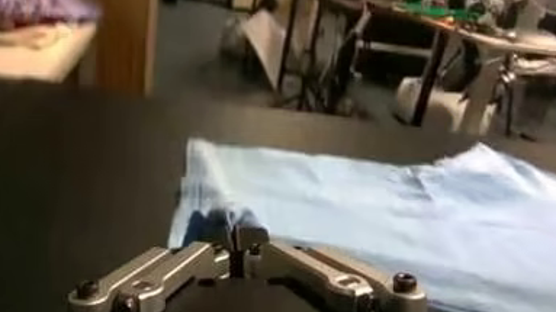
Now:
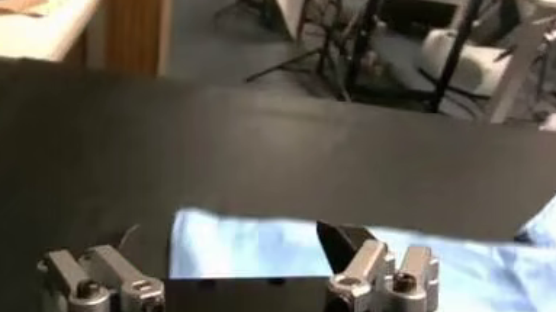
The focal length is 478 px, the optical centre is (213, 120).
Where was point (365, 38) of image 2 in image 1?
[340, 86]
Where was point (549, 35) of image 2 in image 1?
[506, 77]
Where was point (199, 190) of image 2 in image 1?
[174, 168]
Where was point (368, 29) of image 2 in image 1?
[342, 77]
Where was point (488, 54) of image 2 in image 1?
[453, 97]
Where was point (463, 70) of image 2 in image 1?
[433, 113]
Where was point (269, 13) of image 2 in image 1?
[250, 67]
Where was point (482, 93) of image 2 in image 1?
[451, 131]
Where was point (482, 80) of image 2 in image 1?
[452, 122]
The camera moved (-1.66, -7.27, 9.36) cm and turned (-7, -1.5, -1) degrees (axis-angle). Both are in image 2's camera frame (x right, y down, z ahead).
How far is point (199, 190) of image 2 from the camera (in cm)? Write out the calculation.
Match in image 1: (174, 168)
Lens distortion: small
With the camera's turn undone = (174, 168) rotated by (7, 1.5, 1) degrees = (186, 109)
Parallax in y = 109 - 190 = -81 px
Pixels from centre = 109 - 120 = -11 px
Depth = (focal length * move down - pixels from centre * move ahead) / parallax = (478 * (-7.27) - (-11) * 9.36) / (-81) = (-3475.06 - (-102.96)) / (-81) = -3372.1 / (-81) = 41.6 cm
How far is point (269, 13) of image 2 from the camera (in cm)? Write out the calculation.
Match in image 1: (250, 67)
Lens distortion: small
With the camera's turn undone = (250, 67) rotated by (7, 1.5, 1) degrees = (265, 7)
Parallax in y = 7 - 13 = -6 px, too small to triangulate
Estimated depth: about 340.2 cm
